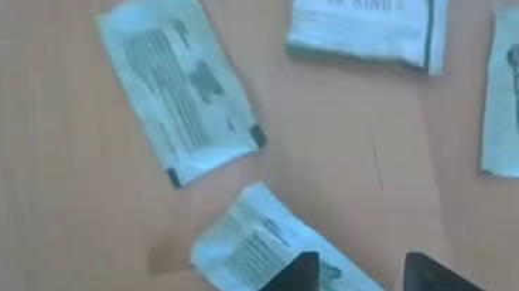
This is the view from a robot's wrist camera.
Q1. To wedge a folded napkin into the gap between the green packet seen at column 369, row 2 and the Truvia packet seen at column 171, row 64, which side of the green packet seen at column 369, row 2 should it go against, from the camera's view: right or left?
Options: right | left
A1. left

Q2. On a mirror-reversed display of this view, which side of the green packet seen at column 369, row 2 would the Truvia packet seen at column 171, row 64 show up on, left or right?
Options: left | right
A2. right

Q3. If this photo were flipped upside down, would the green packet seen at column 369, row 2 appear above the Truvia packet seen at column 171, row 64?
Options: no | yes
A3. no

